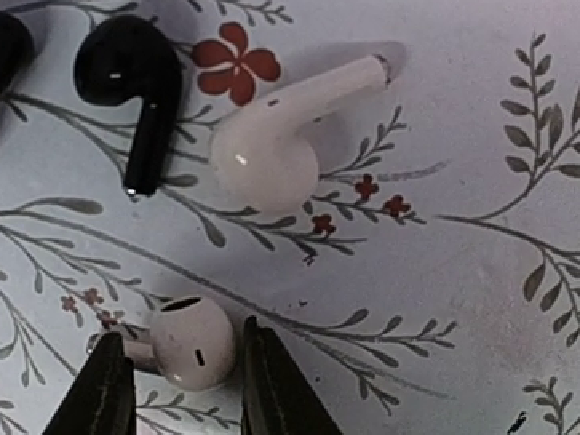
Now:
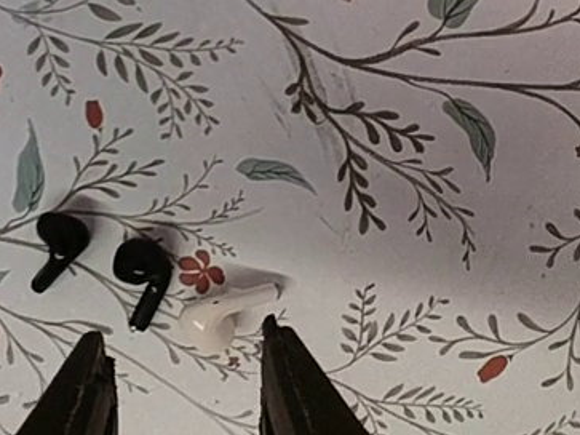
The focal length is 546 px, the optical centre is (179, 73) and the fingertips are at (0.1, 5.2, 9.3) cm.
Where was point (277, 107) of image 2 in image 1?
out of view
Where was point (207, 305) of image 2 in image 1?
[255, 116]
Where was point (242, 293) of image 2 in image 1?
[317, 81]
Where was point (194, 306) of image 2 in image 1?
[232, 127]
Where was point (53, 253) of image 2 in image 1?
out of view
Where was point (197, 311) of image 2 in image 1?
[239, 134]
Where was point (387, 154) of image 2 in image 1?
out of view
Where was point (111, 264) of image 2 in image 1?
[71, 81]
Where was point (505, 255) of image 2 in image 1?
out of view
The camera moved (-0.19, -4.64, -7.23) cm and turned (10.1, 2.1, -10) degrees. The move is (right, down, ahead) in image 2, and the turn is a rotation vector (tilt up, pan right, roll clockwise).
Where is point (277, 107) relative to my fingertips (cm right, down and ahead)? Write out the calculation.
Same point in image 1: out of view, so can't triangulate
Depth: about 16.7 cm
Right of the camera = (x - centre x) * depth / focal length = (277 - 179) * 16.7 / 546 = 3.0 cm
Down from the camera = (y - centre y) * depth / focal length = (107 - 73) * 16.7 / 546 = 1.0 cm
Offset = (right, down, depth) - fingertips = (3.0, 1.0, 16.7) - (0.1, 5.2, 9.3) = (2.9, -4.2, 7.4) cm
Between the fingers? no
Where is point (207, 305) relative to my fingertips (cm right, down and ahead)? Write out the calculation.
Same point in image 1: (255, 116)
Lens distortion: too large to triangulate
Depth: about 14.9 cm
Right of the camera: about 0.8 cm
Down from the camera: about 6.7 cm
Offset = (right, down, depth) - fingertips = (0.8, 6.7, 14.9) - (0.1, 5.2, 9.3) = (0.7, 1.5, 5.6) cm
Between the fingers? no
